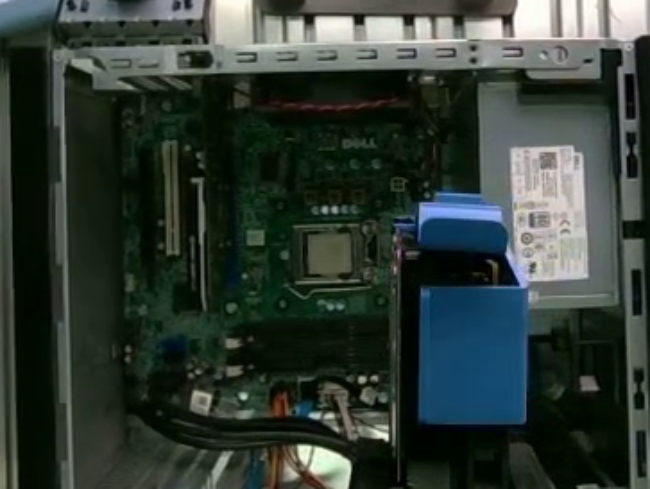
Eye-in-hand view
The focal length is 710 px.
the open computer case @ (34, 280) vs the motherboard @ (283, 208) closest = open computer case
the grey power supply @ (552, 192) camera range (cm) = 39.7
the disk @ (471, 335) distance to camera (cm) = 12.6
distance from camera to the spot at pixel (138, 434) (cm) = 57.5
